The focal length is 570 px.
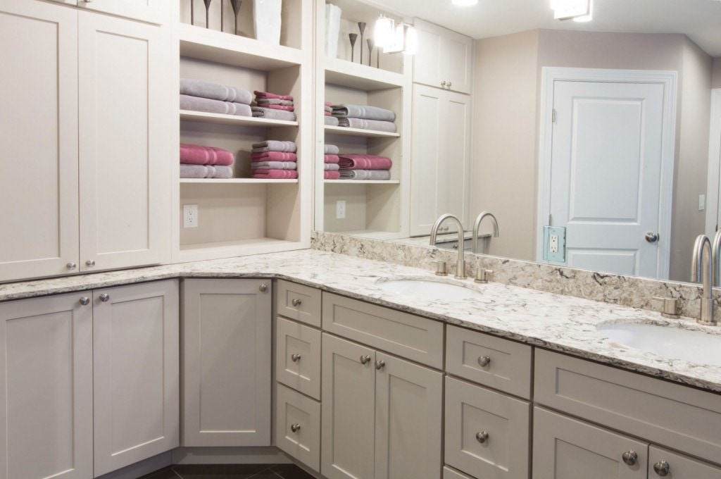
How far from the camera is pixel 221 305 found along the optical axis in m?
2.37

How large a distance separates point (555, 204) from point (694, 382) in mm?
857

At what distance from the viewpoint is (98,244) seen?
221 centimetres

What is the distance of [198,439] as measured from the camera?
2.41 meters

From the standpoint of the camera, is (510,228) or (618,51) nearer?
(618,51)

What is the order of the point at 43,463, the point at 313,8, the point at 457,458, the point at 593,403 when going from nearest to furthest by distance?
the point at 593,403
the point at 457,458
the point at 43,463
the point at 313,8

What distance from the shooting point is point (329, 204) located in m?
2.96

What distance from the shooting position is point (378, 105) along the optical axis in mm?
2729

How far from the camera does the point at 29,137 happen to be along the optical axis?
2.01 metres

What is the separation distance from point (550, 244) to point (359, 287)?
0.69 metres

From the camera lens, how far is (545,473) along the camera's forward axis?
149 centimetres

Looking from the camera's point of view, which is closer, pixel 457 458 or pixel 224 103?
pixel 457 458

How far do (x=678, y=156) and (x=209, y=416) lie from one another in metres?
2.00

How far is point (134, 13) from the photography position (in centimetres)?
222

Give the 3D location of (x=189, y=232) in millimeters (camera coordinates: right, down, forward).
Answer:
(-841, -36, 2814)

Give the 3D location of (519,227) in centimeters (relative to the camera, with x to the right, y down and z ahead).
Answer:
(58, -4, 208)

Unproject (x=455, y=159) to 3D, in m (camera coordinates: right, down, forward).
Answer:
(0.38, -0.32, 2.29)

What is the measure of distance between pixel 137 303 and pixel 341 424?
3.00 ft

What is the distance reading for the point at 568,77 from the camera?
1.89m

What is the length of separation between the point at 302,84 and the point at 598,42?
1467mm

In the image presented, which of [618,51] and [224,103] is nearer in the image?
[618,51]

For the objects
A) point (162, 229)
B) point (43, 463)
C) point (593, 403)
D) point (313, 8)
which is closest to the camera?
point (593, 403)

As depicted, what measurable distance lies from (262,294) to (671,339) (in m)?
1.51
